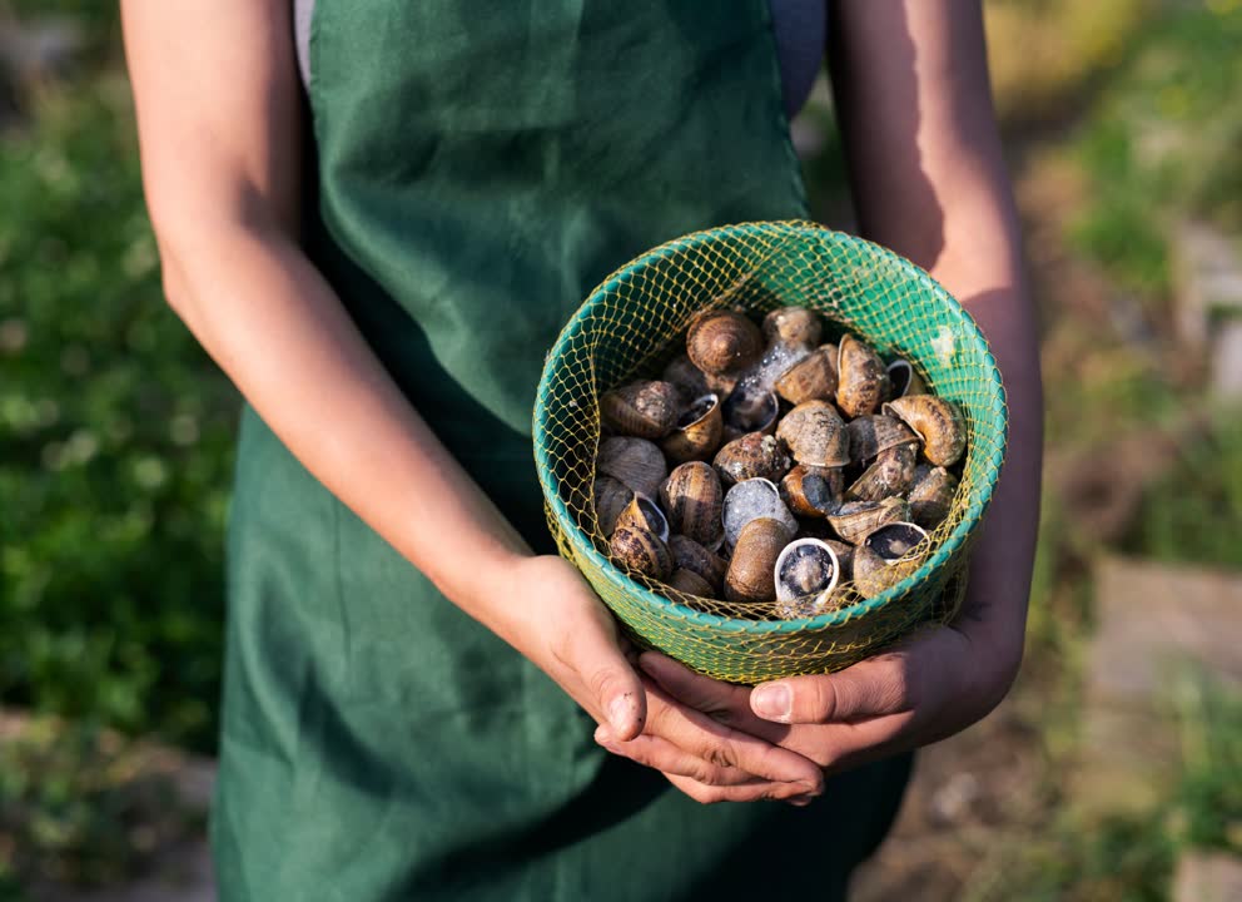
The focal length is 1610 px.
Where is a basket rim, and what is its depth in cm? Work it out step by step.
Location: (766, 625)
Opposite edges: (537, 449), (1007, 434)
Apparent size = √((1007 − 537)² + (449 − 434)²) = 470 px
Actual size ≈ 18.8 cm
Depth = focal length × actual size ÷ apparent size = 1610 × 18.8 ÷ 470 = 64.4 cm
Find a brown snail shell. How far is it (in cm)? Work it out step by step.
Location: (933, 425)
Opposite edges: (902, 397), (960, 452)
Apparent size = √((960 − 902)² + (452 − 397)²) = 80 px
Actual size ≈ 3.5 cm
Depth = focal length × actual size ÷ apparent size = 1610 × 3.5 ÷ 80 = 70.4 cm
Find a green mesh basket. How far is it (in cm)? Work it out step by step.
Location: (764, 286)
Opposite edges: (753, 680), (771, 222)
Apparent size = √((771 − 753)² + (680 − 222)²) = 458 px
Actual size ≈ 20.2 cm
Depth = focal length × actual size ÷ apparent size = 1610 × 20.2 ÷ 458 = 71.0 cm
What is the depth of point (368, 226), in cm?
73.2
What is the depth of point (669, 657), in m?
0.681
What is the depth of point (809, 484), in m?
0.717
